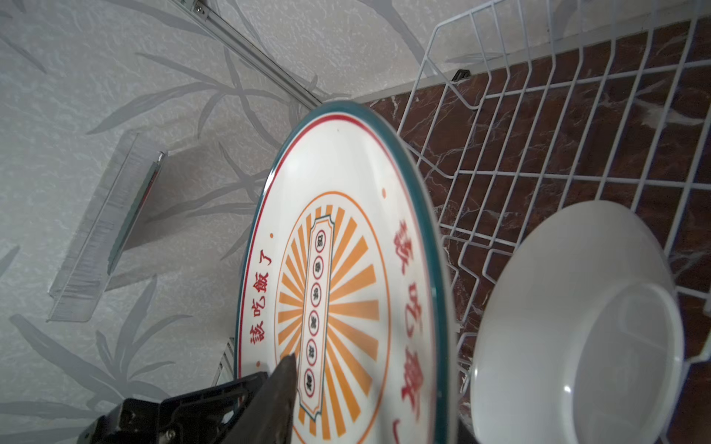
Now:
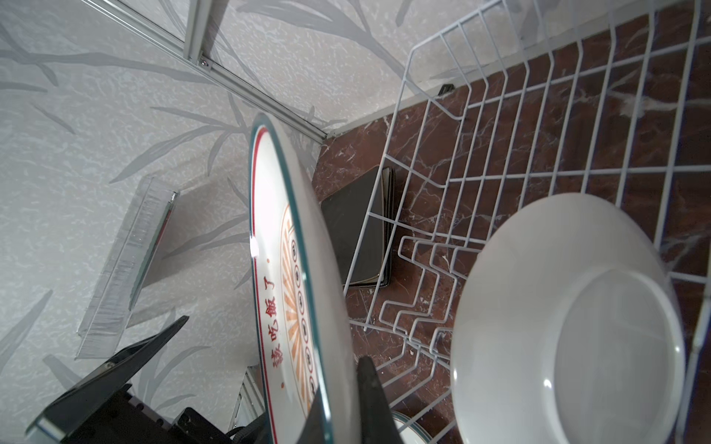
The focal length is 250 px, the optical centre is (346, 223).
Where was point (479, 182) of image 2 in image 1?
[490, 177]
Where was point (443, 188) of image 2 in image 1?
[452, 178]
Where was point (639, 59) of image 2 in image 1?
[671, 68]
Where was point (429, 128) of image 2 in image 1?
[441, 114]
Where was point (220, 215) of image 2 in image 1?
[209, 182]
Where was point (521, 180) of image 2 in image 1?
[534, 179]
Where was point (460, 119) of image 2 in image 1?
[475, 109]
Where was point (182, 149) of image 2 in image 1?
[170, 105]
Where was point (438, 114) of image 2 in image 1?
[451, 100]
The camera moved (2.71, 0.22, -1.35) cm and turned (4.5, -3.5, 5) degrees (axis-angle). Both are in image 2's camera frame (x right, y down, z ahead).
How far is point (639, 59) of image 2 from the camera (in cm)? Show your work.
Same point in image 1: (671, 68)
Lens distortion: small, but non-square pixels can throw off triangulation
Estimated depth ≈ 25.8 cm
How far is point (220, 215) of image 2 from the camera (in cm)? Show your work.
Same point in image 1: (209, 182)
Lens distortion: small
Without the rotation = (209, 182) rotated by (-4.5, 3.5, -5) degrees = (227, 214)
Parallax in x = 227 - 220 = 7 px, too small to triangulate
Estimated depth ≈ 70.5 cm
